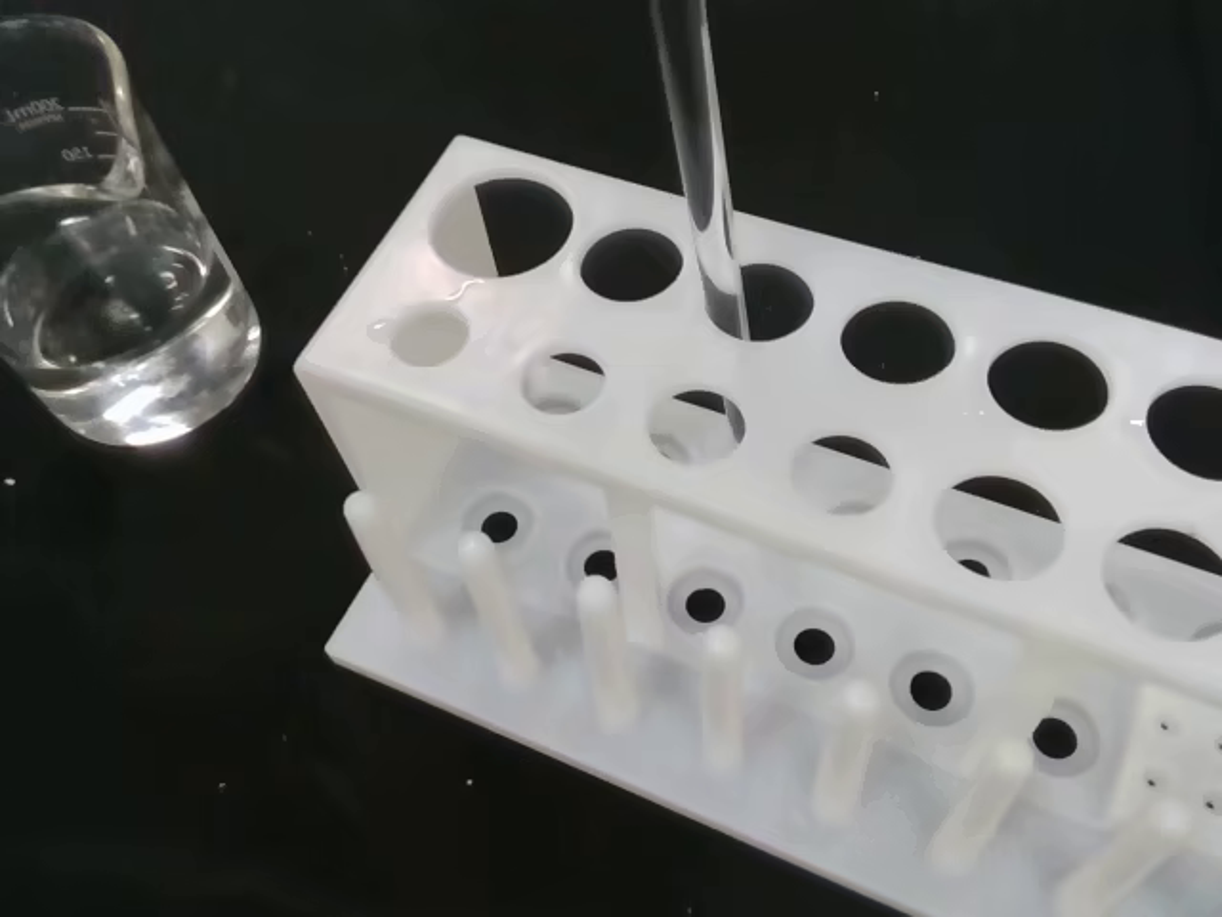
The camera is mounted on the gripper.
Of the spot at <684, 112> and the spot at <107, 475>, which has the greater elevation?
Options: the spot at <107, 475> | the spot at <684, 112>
the spot at <684, 112>
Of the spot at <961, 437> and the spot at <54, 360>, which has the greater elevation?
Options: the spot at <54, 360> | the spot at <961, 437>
the spot at <961, 437>
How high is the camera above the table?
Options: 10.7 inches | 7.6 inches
10.7 inches
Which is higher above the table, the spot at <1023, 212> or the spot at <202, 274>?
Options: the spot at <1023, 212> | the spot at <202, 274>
the spot at <202, 274>
